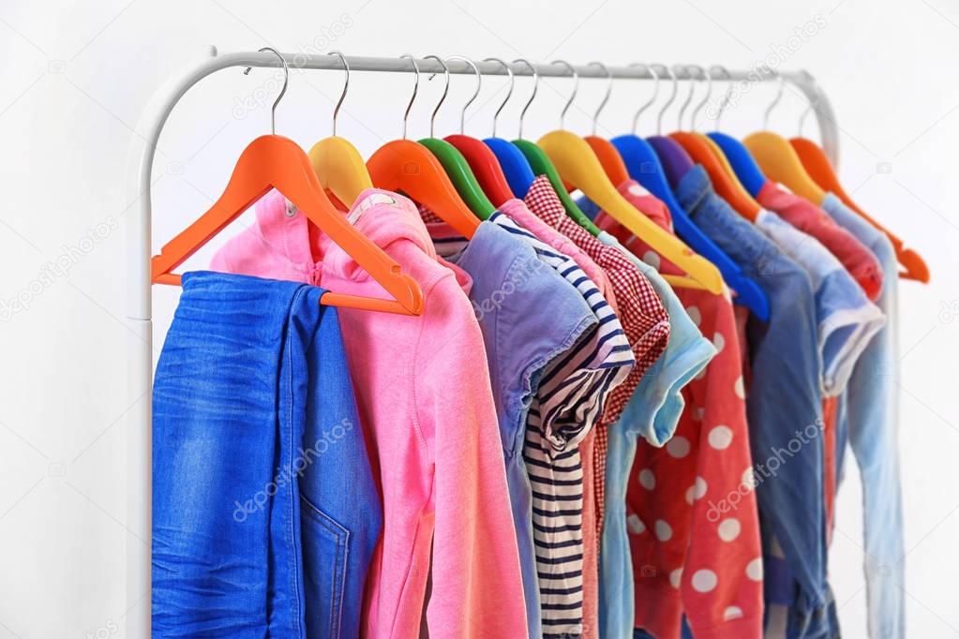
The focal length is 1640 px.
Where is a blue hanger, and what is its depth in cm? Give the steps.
Position in the image: (681, 221)
Edges: (630, 133), (764, 321)
Apparent size = √((764 − 630)² + (321 − 133)²) = 231 px
True size ≈ 27.7 cm
Depth = focal length × true size ÷ apparent size = 1640 × 27.7 ÷ 231 = 196.7 cm
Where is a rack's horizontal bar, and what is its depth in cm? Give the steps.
Position in the image: (501, 71)
Edges: (217, 56), (807, 76)
Apparent size = √((807 − 217)² + (76 − 56)²) = 590 px
True size ≈ 65.3 cm
Depth = focal length × true size ÷ apparent size = 1640 × 65.3 ÷ 590 = 181.5 cm
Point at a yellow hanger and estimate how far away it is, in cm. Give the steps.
Position in the image: (619, 206)
Edges: (551, 133), (712, 292)
Apparent size = √((712 − 551)² + (292 − 133)²) = 226 px
True size ≈ 26.1 cm
Depth = focal length × true size ÷ apparent size = 1640 × 26.1 ÷ 226 = 189.4 cm
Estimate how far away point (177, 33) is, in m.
2.225
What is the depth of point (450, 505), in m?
1.576
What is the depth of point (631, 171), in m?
2.003
